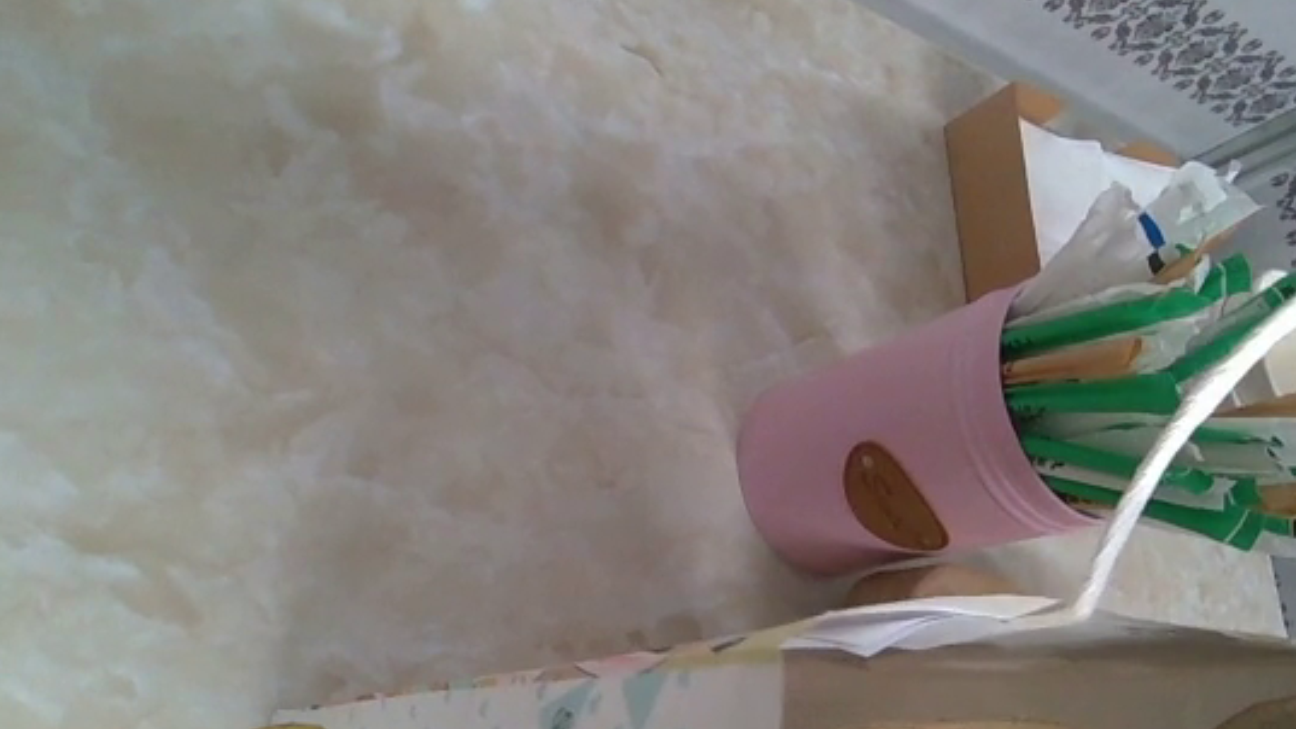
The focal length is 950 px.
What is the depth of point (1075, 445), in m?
0.331
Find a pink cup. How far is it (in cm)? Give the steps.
Location: (884, 457)
Endpoints: (865, 353), (934, 551)
Size in the image = sqrt((934 - 865)^2 + (551 - 353)^2) = 210 px
Real size: about 9.2 cm
Depth = focal length * real size / size in the image = 950 * 9.2 / 210 = 41.6 cm
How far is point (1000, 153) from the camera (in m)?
0.605
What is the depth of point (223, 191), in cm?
36.6
